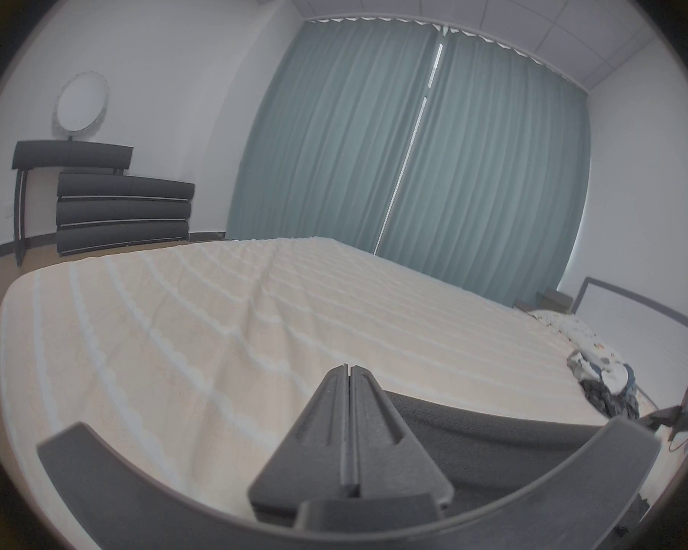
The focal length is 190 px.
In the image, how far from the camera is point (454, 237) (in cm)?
139.8

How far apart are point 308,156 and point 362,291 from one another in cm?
164.2

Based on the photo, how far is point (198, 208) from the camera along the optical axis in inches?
65.75

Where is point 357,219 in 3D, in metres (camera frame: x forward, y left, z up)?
(1.608, -0.111, 0.469)

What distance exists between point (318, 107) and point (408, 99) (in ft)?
2.82

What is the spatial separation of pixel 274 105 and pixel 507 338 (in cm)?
271.0

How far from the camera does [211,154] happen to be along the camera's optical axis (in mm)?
1520

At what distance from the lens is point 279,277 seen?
458 millimetres

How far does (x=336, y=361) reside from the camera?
25.2 centimetres

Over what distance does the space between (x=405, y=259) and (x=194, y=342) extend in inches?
59.72

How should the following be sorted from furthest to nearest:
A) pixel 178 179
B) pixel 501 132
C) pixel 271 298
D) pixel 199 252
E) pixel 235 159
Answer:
pixel 235 159 > pixel 178 179 > pixel 501 132 > pixel 199 252 > pixel 271 298

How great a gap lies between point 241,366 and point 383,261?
991 millimetres

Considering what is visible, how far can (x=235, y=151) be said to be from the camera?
5.723ft

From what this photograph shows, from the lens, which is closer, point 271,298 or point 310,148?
point 271,298

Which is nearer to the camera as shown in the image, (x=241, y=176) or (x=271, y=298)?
(x=271, y=298)

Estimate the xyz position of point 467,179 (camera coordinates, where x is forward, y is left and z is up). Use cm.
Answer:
(128.3, -99.0, 76.9)

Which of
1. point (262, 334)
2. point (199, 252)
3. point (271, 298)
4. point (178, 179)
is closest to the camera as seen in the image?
point (262, 334)

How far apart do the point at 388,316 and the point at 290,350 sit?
258 millimetres

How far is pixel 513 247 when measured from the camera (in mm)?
1266

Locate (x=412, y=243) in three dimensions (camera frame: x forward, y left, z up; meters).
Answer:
(1.500, -0.557, 0.255)

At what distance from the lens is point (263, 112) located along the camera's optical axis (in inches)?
66.16

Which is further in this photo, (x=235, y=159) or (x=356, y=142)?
(x=235, y=159)

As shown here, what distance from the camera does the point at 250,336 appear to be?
0.779 ft
